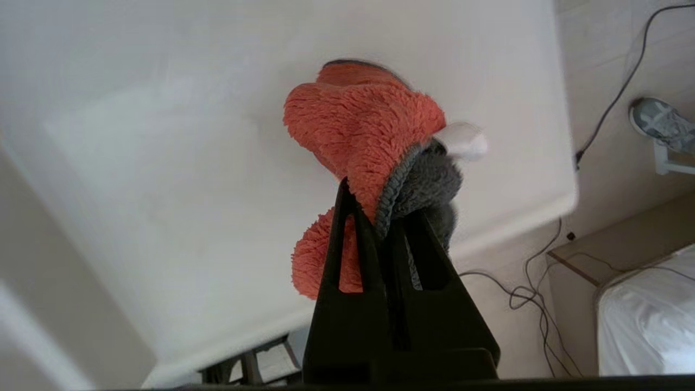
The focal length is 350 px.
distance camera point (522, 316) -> ~128.3 cm
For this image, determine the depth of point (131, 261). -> ~25.7 cm
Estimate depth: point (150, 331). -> ~27.4 cm
